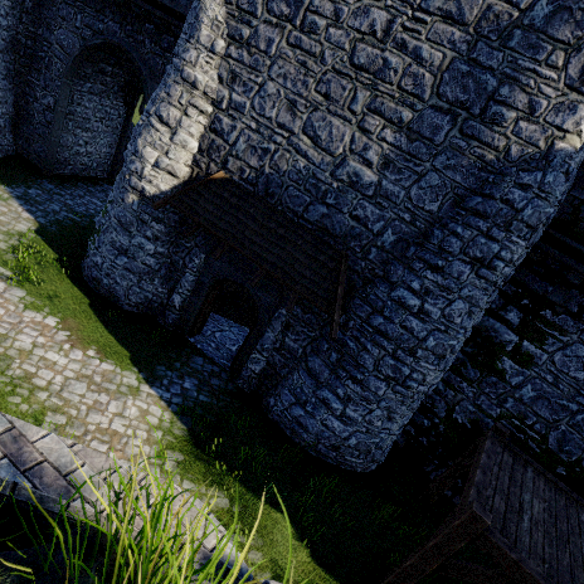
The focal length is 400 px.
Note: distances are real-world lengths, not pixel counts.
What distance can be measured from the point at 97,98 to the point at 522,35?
17.5m

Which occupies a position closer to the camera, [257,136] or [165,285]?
[257,136]

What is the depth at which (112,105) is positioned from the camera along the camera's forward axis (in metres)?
19.8

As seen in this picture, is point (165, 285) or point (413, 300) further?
point (165, 285)

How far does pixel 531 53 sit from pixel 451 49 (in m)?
1.48

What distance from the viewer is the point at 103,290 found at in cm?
1275

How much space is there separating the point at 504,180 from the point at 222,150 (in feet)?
23.0

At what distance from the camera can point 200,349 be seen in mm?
13064

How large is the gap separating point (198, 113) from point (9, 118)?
12500 millimetres

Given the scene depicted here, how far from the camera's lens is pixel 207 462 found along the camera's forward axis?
30.0 ft

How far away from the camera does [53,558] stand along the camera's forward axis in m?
1.85

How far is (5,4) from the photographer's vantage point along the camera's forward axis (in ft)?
50.7

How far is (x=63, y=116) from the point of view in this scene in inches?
690

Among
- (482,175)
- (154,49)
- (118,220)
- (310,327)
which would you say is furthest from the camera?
(154,49)

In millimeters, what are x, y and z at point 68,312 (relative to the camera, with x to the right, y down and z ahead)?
(-6610, 622, 11276)

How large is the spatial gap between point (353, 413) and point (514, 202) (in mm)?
6006

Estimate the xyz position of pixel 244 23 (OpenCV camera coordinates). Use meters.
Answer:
(-1.25, -6.73, 10.53)

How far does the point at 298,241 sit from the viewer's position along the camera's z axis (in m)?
10.7

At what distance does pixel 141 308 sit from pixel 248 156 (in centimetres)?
601

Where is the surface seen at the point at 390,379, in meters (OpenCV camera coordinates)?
(2.39, 2.19, 10.11)

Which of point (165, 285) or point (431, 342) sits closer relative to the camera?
point (431, 342)

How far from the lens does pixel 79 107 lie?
18262 mm

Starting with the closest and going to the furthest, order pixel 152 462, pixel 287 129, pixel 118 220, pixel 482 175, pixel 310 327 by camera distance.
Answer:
pixel 152 462 < pixel 482 175 < pixel 287 129 < pixel 310 327 < pixel 118 220
